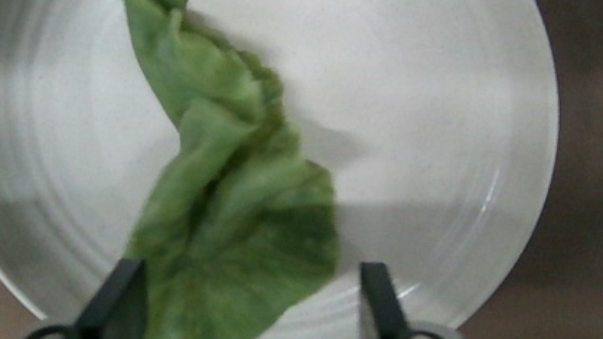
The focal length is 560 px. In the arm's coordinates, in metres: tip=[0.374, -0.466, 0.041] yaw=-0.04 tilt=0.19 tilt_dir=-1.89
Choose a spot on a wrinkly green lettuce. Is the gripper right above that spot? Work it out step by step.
Wrinkly green lettuce: at (232, 234)
Where the gripper would land: (260, 258)
Gap right in the picture: about -0.007 m
Gap up in the picture: about 0.011 m
Picture right, in the arm's axes = (cos(yaw), sin(yaw)) = (cos(-0.04), sin(-0.04)) = (0.999, -0.040)
Picture up, in the arm's axes = (-sin(yaw), cos(yaw)) = (0.040, 0.999)
Move = gap right * picture right + gap up * picture up = -0.007 * (0.999, -0.040) + 0.011 * (0.040, 0.999) = (-0.007, 0.011) m
New position = tip + move = (0.374, -0.466) + (-0.007, 0.011) = (0.367, -0.455) m
Distance to move = sqrt((-0.007)^2 + 0.011^2) = 0.013 m
Lined up (within 0.02 m)? 0.013 < 0.02, so yes
